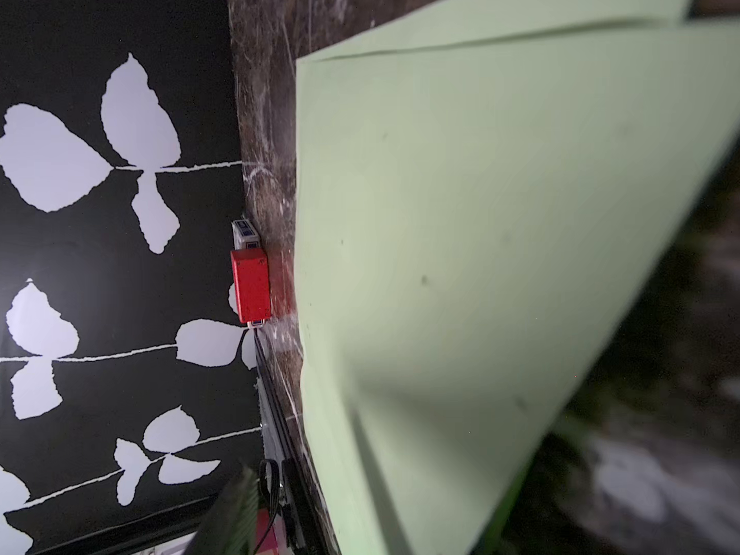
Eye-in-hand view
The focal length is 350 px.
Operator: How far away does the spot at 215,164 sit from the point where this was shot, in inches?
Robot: That's 15.5 in.
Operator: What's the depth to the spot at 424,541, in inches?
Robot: Its depth is about 2.8 in.
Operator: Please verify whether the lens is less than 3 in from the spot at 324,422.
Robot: No.
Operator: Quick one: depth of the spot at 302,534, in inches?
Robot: About 9.9 in.
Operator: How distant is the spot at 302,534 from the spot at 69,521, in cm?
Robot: roughly 46.8 cm
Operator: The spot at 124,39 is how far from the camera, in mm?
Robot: I'd estimate 321 mm.
